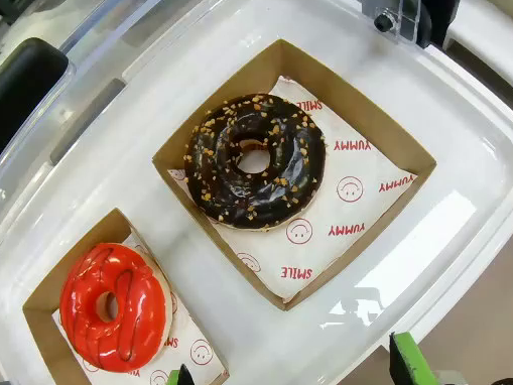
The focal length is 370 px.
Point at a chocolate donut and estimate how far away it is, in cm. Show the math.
Pixel: (238, 198)
Edge pixels: (184, 161), (324, 161)
Span in pixels = 324 − 184 = 140 px
True span ≈ 8.9 cm
Distance from the camera = focal length × true span / span in pixels = 370 × 8.9 / 140 = 23.5 cm
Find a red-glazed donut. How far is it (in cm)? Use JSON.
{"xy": [122, 344], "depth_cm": 20.9}
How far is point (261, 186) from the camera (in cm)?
22.0
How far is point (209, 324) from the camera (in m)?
0.236
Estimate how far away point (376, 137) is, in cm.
23.4
